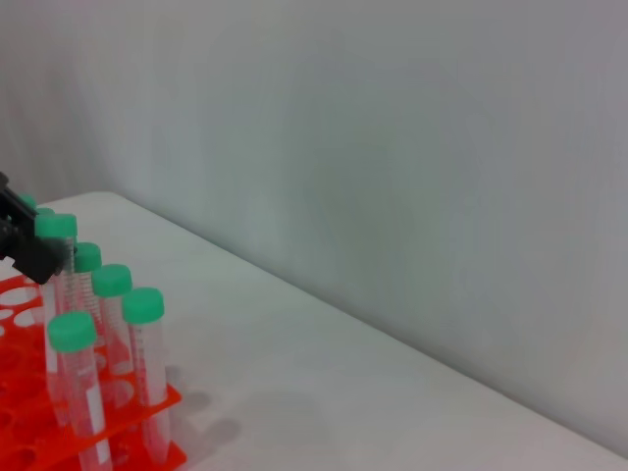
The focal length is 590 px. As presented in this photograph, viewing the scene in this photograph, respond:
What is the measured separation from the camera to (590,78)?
340mm

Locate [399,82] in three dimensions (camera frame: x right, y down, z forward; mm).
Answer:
(56, -110, 426)

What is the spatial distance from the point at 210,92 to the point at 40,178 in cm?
49.6

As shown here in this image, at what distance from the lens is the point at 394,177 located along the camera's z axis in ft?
1.497

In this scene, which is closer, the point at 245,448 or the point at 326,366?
the point at 245,448

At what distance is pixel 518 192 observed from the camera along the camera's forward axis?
39.1 centimetres

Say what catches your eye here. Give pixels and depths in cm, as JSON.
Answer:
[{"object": "tubes", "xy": [142, 307], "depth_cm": 32.7}]

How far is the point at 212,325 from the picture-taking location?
1.751 ft

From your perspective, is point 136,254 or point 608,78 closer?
point 608,78

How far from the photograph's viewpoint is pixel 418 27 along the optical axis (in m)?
0.402

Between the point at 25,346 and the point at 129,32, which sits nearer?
the point at 25,346

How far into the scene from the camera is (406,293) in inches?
19.25

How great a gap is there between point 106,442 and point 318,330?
0.763 ft

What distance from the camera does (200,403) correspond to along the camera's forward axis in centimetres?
44.0

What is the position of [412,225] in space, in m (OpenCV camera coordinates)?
(0.071, -0.009, 0.460)

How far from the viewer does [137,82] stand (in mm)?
664

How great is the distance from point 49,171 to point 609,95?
813 millimetres

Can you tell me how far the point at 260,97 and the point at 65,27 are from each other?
0.355m
